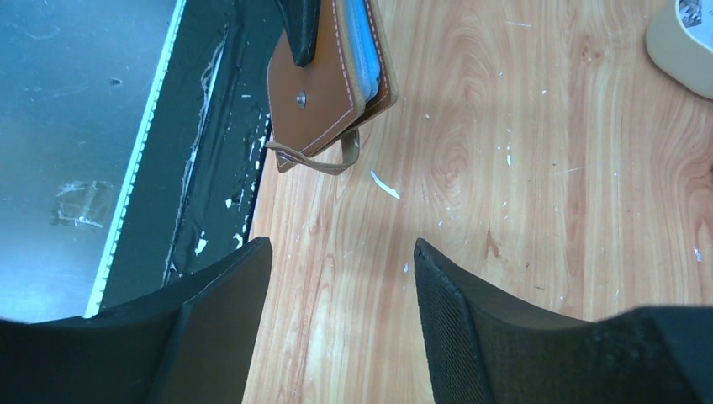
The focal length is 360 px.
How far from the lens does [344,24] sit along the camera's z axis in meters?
0.128

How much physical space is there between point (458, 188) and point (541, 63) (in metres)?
0.138

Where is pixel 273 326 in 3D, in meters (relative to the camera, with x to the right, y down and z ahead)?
(-0.065, 0.103, 0.296)

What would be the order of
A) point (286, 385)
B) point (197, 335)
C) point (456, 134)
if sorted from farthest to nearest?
point (456, 134)
point (286, 385)
point (197, 335)

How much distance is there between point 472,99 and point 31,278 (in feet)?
1.415

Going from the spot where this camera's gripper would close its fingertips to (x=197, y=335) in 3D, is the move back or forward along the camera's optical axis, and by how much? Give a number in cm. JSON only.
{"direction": "back", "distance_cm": 6.8}

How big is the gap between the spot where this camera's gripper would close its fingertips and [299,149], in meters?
0.058

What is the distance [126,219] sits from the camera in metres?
0.329

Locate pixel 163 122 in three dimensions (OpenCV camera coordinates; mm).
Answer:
(-183, -75, 347)

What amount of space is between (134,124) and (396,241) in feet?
0.908

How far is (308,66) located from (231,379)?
0.123 meters

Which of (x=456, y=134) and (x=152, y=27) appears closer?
(x=456, y=134)

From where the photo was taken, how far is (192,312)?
0.079 metres

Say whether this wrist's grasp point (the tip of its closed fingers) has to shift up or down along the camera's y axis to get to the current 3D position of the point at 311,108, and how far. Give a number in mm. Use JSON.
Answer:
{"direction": "up", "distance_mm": 60}

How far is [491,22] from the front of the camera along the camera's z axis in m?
0.334

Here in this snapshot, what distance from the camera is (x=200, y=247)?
31.8 centimetres

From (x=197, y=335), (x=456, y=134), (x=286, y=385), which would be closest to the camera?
(x=197, y=335)

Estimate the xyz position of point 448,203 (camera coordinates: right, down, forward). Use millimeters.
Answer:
(79, 3, 301)

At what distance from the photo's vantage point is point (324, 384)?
281 mm

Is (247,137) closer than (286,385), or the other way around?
(286,385)

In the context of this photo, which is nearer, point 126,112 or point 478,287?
point 478,287

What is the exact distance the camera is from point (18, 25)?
39.7 cm

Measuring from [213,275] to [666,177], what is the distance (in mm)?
345

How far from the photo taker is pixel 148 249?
0.320m

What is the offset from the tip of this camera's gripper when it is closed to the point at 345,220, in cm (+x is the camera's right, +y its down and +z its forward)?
(-0.1, -0.2, 16.0)

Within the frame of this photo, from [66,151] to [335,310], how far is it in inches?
12.09

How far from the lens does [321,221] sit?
0.311m
